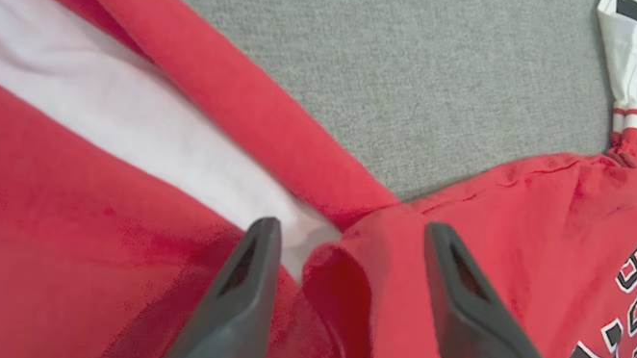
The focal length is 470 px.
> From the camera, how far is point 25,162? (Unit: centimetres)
8.9 cm or so.
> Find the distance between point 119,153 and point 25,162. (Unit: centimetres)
About 1.8 cm apart.
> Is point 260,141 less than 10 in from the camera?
yes
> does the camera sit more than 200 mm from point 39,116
no
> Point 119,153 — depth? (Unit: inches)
4.0 in or so.
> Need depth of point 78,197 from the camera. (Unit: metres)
About 0.093 m.
